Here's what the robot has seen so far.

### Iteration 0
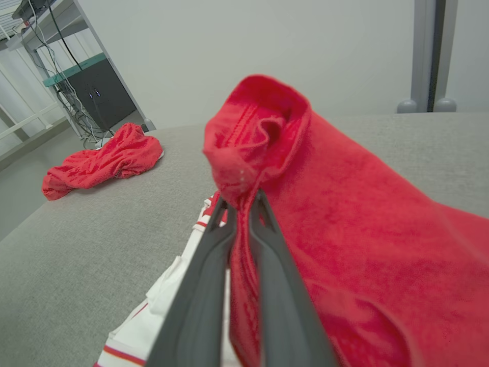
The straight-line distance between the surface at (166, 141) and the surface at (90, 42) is 275.8 centimeters.
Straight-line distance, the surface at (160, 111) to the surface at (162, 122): 5.7 centimeters.
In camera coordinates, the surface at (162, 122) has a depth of 104.4 centimeters.

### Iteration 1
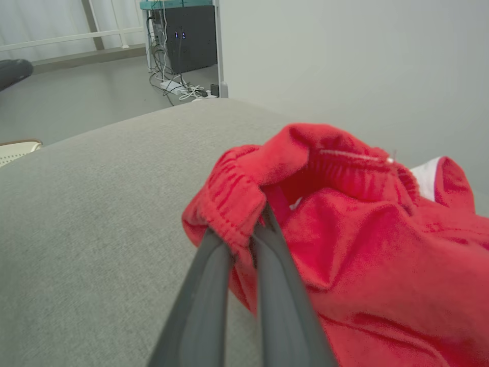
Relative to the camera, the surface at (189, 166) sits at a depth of 30.4 centimeters.
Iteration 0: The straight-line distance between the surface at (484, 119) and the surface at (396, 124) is 8.5 centimeters.
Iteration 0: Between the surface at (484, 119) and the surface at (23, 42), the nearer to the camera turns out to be the surface at (484, 119).
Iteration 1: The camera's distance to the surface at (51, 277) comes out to 20.0 centimeters.
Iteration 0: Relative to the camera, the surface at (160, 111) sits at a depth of 100.1 centimeters.
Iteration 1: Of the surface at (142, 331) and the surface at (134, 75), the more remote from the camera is the surface at (134, 75).
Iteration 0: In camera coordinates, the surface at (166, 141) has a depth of 48.4 centimeters.
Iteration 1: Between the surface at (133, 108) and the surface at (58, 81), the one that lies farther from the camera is the surface at (58, 81).
